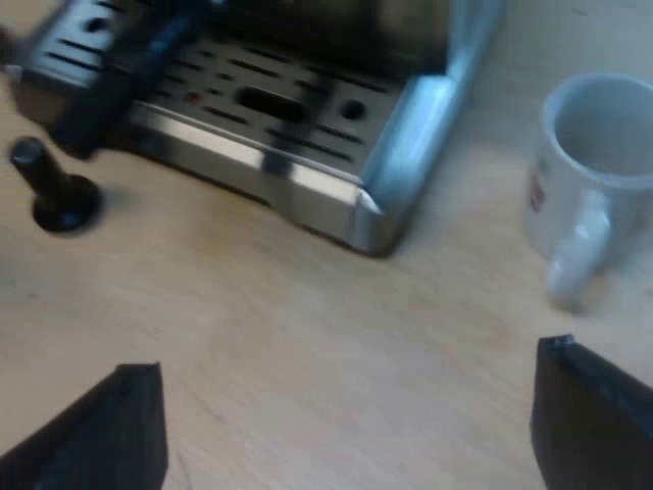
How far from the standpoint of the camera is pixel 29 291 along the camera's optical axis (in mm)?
441

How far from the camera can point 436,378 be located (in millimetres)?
392

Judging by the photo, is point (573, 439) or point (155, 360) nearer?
point (573, 439)

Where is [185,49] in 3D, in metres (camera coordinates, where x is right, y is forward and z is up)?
(-0.113, 0.470, 0.155)

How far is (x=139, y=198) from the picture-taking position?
1.563 feet

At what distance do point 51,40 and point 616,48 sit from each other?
0.456m

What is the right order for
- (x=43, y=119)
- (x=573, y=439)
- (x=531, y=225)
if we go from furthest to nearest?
(x=43, y=119) → (x=531, y=225) → (x=573, y=439)

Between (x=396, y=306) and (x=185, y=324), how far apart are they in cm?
14.2

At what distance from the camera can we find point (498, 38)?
1.766 ft

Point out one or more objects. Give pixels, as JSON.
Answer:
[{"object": "white ceramic mug", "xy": [597, 174]}]

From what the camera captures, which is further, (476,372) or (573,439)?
(476,372)

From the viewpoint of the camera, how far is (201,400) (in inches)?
15.46

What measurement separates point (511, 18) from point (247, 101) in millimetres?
256

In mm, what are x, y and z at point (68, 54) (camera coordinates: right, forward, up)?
(-202, 477, 153)

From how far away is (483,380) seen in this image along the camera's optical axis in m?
0.389

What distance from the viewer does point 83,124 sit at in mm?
360

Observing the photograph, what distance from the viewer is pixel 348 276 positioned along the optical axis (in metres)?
0.432

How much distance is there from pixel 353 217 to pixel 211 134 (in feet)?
0.388
